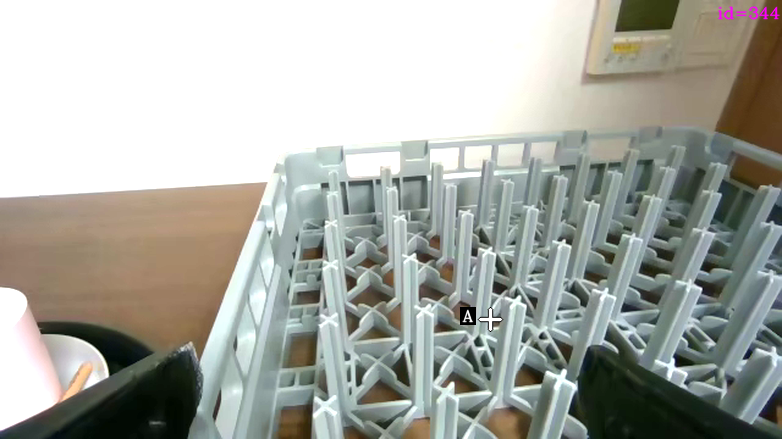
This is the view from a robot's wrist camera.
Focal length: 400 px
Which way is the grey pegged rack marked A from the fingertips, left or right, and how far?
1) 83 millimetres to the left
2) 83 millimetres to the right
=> 2)
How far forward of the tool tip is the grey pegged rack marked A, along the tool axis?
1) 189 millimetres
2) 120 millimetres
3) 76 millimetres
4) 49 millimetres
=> 1)
